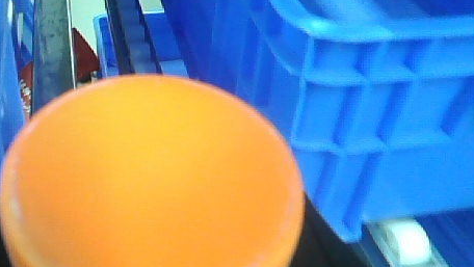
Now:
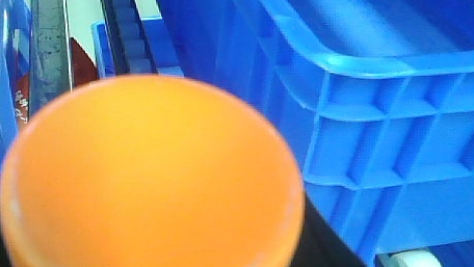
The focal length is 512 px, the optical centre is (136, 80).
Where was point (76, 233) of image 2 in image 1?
moved
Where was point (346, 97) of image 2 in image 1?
[330, 62]
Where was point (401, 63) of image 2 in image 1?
[380, 28]
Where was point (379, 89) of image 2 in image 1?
[361, 54]
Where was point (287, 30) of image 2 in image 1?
[276, 0]
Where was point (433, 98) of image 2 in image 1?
[413, 63]
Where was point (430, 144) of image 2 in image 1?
[411, 110]
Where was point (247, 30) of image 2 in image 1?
[241, 6]
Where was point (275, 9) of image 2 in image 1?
out of view
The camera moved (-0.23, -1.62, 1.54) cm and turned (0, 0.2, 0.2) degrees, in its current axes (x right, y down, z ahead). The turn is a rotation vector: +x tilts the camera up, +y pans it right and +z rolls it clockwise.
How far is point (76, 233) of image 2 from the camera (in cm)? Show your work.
Match in image 1: it moved, so can't triangulate
Depth ≈ 7.3 cm
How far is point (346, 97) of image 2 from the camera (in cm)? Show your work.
Match in image 1: (330, 62)
Lens distortion: small
Without the rotation = (330, 62) rotated by (0, -0.2, -0.2) degrees = (328, 61)
Parallax in y = 61 - 97 = -36 px
Pixels from centre = 61 - 80 = -19 px
Depth = (focal length * move down - pixels from centre * move ahead) / parallax = (512 * (-1.62) - (-19) * 1.54) / (-36) = (-829.44 - (-29.26)) / (-36) = -800.18 / (-36) = 22.2 cm
